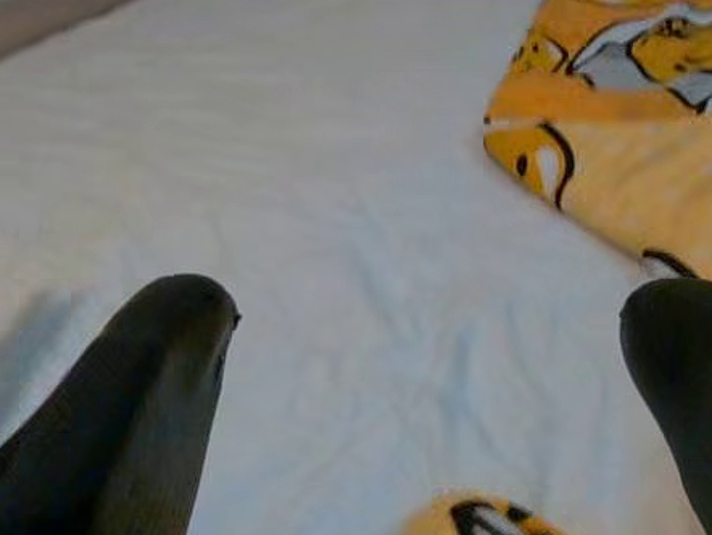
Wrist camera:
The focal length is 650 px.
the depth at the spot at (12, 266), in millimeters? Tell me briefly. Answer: From the viewpoint of this photo, the spot at (12, 266) is 513 millimeters away.
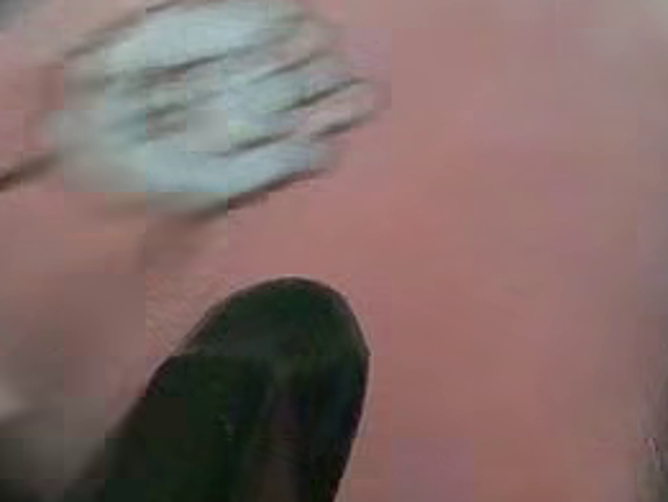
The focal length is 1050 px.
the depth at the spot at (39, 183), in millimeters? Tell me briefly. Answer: From the viewpoint of this photo, the spot at (39, 183) is 259 millimeters away.
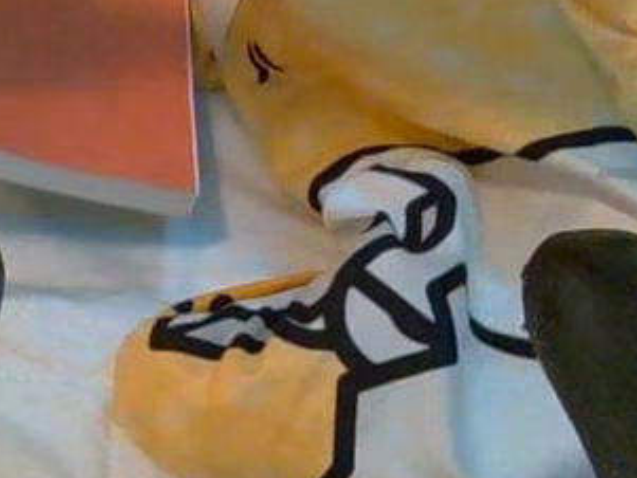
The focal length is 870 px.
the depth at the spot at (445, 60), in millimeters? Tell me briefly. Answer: From the viewpoint of this photo, the spot at (445, 60) is 291 millimeters away.
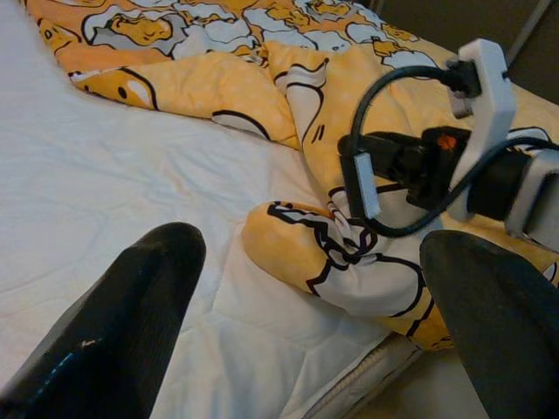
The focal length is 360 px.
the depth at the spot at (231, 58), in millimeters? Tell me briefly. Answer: From the viewpoint of this photo, the spot at (231, 58) is 520 millimeters away.
